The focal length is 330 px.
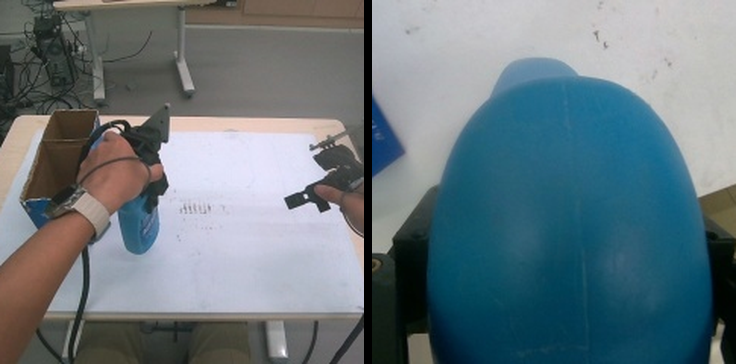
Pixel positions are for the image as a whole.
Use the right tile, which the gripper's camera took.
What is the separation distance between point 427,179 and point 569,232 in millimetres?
280

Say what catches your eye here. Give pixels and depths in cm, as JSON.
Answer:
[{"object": "bottle", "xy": [569, 228], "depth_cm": 6.6}]

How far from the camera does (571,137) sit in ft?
0.24

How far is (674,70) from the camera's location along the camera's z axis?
0.31m

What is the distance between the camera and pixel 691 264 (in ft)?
0.23

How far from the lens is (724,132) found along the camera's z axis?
13.15 inches

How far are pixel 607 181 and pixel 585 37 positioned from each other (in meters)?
0.25

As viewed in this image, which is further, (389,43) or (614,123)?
(389,43)

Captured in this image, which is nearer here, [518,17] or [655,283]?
[655,283]

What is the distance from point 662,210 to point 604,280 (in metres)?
0.02

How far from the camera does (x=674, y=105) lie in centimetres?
31.9

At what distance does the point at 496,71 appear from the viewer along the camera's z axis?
28.9cm

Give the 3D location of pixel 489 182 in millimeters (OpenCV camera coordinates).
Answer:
(-14, 0, 70)

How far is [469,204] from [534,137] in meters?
0.02

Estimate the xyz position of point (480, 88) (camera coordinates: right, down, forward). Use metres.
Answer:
(-0.067, -0.084, 0.293)

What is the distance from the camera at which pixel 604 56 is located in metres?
0.30

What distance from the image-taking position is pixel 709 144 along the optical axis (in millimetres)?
336
